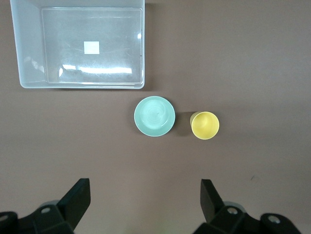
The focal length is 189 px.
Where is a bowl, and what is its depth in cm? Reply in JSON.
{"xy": [155, 115], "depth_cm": 59.4}
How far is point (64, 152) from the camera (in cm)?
61.2
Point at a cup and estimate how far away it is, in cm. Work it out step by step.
Location: (205, 125)
Endpoints: (204, 111), (204, 139)
Size in the image = 139 - 111 = 28 px
True size ~ 8.3 cm
Distance = focal length * true size / size in the image = 189 * 8.3 / 28 = 56.0 cm
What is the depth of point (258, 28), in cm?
54.7
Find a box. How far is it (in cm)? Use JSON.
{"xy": [28, 73], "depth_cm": 50.2}
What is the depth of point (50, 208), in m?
0.106
